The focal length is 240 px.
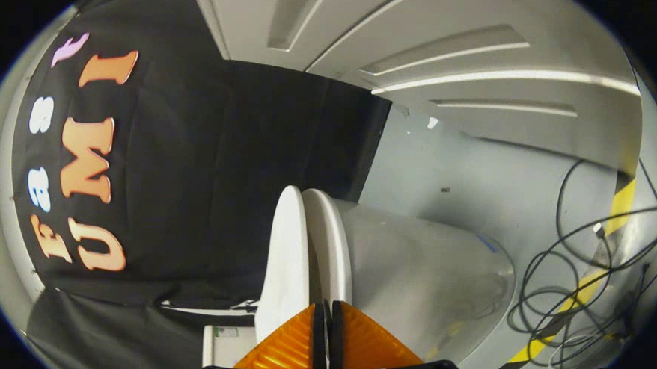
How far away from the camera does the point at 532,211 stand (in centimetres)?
21.8

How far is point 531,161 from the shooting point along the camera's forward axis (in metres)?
0.23

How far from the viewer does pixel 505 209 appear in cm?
26.0

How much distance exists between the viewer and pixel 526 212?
0.23m

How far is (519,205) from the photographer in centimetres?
23.8

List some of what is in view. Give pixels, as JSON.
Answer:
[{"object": "pale floor", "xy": [500, 183]}, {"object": "seat", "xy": [331, 250]}, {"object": "toilet bowl", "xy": [432, 280]}, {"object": "white toilet lid", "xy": [284, 258]}]
